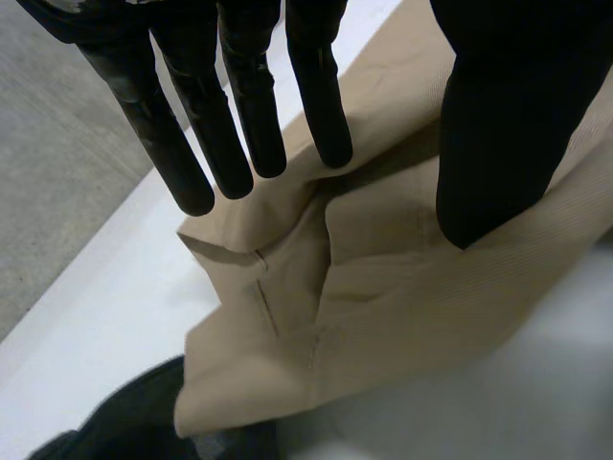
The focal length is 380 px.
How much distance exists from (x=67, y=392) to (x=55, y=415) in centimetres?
1.6

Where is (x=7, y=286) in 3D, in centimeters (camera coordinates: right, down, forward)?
(-38.3, 6.7, 47.5)

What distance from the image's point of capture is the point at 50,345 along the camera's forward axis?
0.356 m

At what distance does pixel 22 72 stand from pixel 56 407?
0.428 metres

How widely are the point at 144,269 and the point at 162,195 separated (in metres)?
0.140

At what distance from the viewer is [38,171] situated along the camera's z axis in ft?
1.603

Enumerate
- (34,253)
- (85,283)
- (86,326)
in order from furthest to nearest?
(34,253)
(85,283)
(86,326)

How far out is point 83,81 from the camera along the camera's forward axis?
0.517m

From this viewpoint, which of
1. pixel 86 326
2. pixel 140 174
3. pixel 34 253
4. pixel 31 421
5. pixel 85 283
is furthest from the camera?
pixel 140 174

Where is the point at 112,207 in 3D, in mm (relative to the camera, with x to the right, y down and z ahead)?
(-286, -38, 548)

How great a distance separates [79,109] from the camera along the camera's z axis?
1.691 ft

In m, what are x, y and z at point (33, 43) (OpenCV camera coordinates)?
(-0.352, -0.243, 0.478)

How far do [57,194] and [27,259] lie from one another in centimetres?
9.3

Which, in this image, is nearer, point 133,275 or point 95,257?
point 133,275

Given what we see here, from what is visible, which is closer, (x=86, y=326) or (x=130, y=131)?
(x=86, y=326)

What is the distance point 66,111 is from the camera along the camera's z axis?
0.506 m

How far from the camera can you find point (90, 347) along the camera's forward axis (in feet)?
0.971

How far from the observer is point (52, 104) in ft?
1.623

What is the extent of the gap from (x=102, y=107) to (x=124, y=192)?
12.2 cm

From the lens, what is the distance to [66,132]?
0.507 meters

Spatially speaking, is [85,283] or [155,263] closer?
[155,263]

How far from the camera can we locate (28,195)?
0.483m

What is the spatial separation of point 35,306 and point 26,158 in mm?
191
